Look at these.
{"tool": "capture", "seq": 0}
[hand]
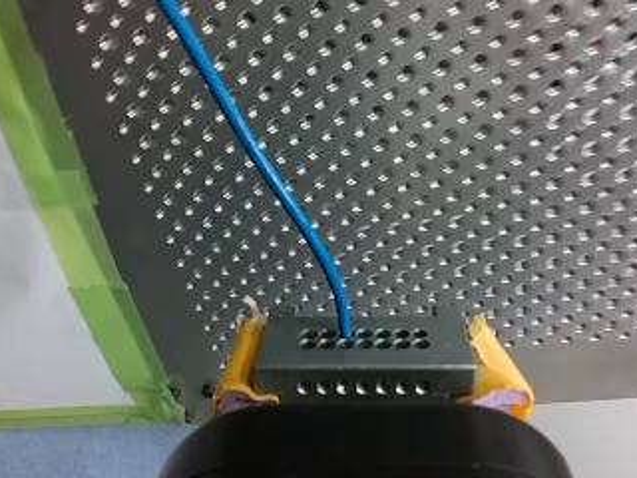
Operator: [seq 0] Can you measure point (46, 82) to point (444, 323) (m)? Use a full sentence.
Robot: The straight-line distance between point (46, 82) and point (444, 323) is 0.317 m.
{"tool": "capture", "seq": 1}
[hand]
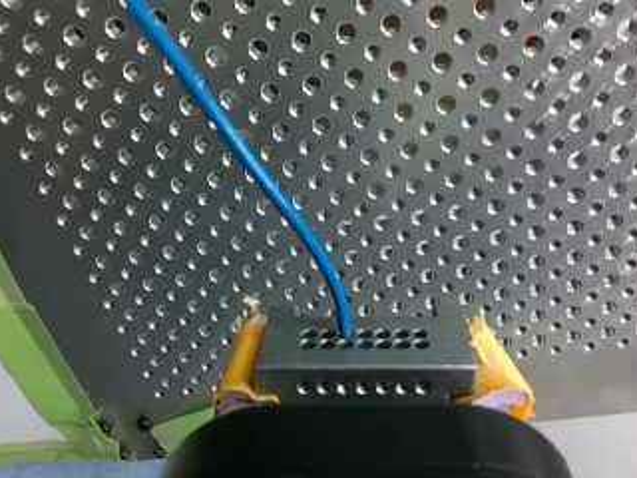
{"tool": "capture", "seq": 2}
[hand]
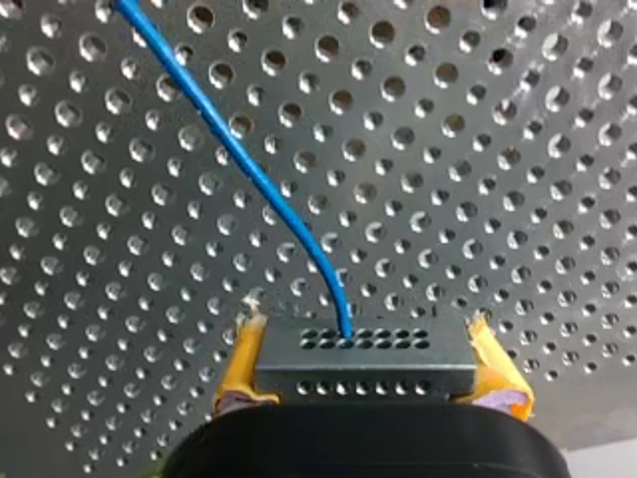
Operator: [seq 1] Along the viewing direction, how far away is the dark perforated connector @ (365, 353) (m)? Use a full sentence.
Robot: The depth of the dark perforated connector @ (365, 353) is 0.112 m.
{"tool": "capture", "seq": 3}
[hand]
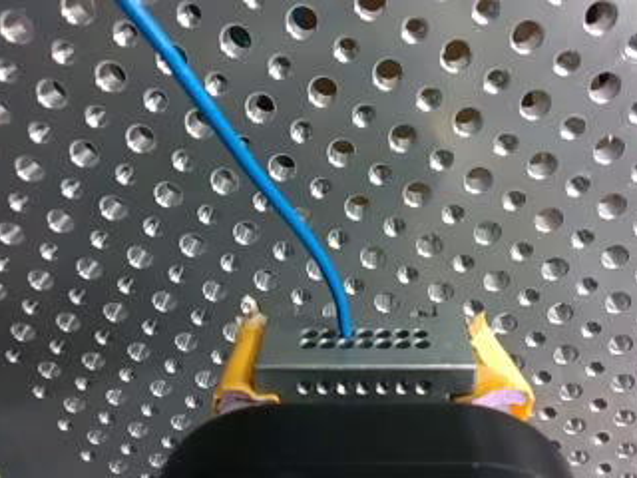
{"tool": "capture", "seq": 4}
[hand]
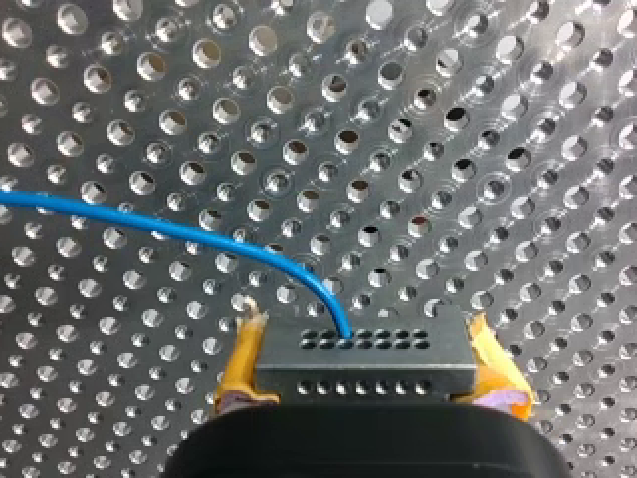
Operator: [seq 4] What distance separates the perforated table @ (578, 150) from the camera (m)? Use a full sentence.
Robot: The estimated depth of the perforated table @ (578, 150) from the camera is 0.218 m.
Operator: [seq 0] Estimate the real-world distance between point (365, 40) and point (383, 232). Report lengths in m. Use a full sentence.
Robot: The distance of point (365, 40) from point (383, 232) is about 0.122 m.
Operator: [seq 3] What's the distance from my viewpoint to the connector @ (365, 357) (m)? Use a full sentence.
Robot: Looking through the camera, the connector @ (365, 357) is about 0.112 m away.
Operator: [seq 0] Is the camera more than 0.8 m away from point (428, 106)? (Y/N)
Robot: N
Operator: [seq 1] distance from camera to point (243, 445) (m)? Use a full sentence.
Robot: The camera sees point (243, 445) at a depth of 0.078 m.
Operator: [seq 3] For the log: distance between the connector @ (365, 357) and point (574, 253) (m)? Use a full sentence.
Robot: The actual distance between the connector @ (365, 357) and point (574, 253) is close to 0.121 m.
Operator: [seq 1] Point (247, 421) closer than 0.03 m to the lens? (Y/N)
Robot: N
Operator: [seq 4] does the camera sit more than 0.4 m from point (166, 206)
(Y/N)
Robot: N
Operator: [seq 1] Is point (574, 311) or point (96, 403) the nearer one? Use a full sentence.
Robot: Of point (574, 311) and point (96, 403), the one in front from the camera's view is point (574, 311).
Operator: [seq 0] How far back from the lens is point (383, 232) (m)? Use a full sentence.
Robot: In camera coordinates, point (383, 232) has a depth of 0.391 m.
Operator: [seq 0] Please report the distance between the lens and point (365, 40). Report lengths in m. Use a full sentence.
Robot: The estimated depth of point (365, 40) from the camera is 0.327 m.
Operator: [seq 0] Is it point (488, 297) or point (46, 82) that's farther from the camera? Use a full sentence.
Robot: Checking point (488, 297) against point (46, 82), the farther from the camera turns out to be point (488, 297).
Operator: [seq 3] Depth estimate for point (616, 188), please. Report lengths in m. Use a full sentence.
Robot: The camera depth at point (616, 188) is 0.189 m.
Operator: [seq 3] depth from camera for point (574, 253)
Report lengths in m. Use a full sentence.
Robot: The camera depth at point (574, 253) is 0.202 m.
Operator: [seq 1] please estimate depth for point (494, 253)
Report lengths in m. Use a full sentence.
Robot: From where the picture was taken, point (494, 253) is about 0.326 m away.
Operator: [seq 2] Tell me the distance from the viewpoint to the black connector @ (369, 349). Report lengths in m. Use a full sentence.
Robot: The camera is separated from the black connector @ (369, 349) by 0.114 m.
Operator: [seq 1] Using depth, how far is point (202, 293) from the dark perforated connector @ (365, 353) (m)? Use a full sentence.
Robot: The distance from point (202, 293) to the dark perforated connector @ (365, 353) is 0.259 m.
